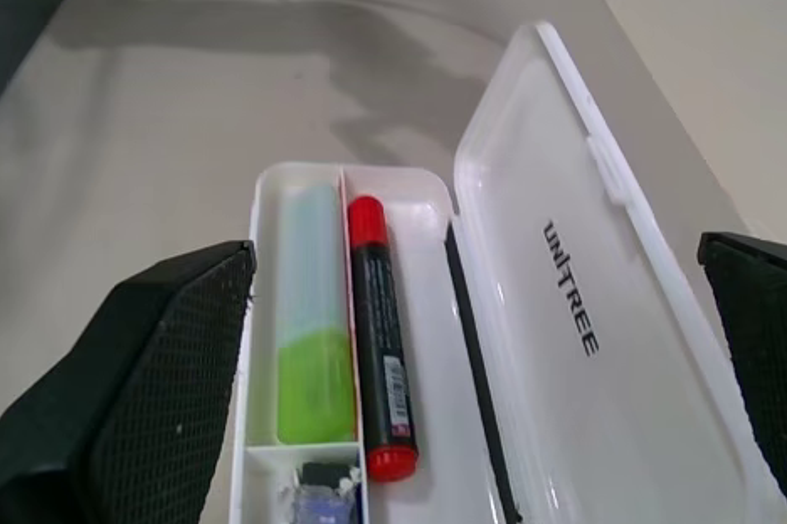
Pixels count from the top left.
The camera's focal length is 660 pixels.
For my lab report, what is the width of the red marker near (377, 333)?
1.5 centimeters
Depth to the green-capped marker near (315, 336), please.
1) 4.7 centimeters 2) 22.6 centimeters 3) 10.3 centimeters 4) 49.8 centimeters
2
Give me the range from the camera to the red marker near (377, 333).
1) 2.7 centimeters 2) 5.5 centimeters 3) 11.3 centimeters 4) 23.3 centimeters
4
